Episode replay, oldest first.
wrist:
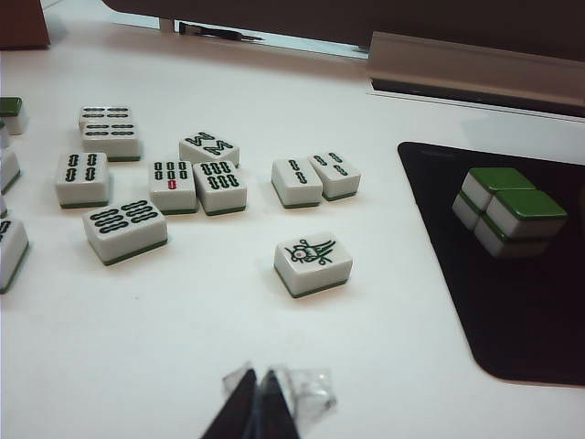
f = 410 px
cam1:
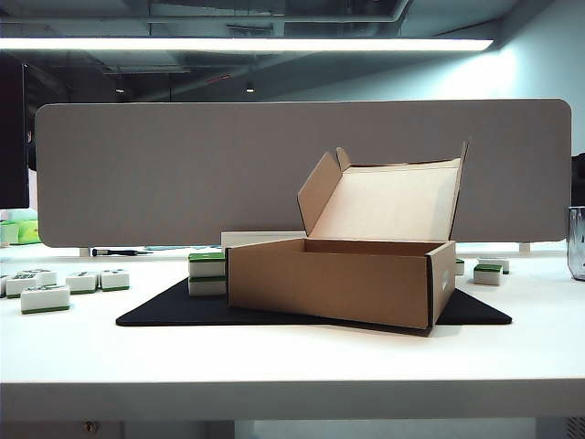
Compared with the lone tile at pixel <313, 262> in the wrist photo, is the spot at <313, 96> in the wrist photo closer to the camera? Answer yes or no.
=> No
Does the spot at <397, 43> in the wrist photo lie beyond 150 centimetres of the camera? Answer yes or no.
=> No
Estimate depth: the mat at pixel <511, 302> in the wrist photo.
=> 28.9 centimetres
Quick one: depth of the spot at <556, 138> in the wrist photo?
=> 53.9 centimetres
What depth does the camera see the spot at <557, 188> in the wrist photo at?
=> 42.9 centimetres
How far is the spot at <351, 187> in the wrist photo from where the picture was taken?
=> 36.3 centimetres
